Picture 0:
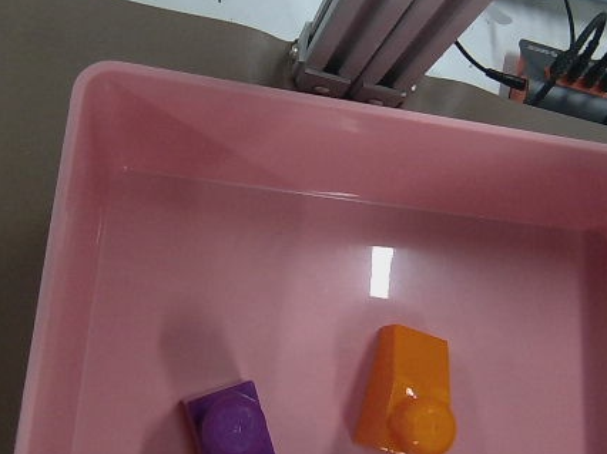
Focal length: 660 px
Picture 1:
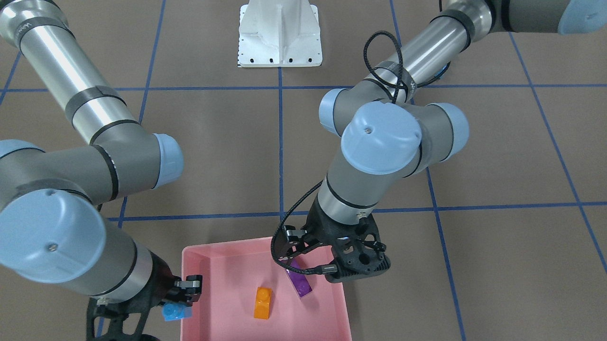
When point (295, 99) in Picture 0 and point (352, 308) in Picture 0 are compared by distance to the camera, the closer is point (295, 99) in Picture 0.
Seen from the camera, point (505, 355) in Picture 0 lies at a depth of 37.5 cm.
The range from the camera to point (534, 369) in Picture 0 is 37.8 cm.
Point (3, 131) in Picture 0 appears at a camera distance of 33.9 cm.
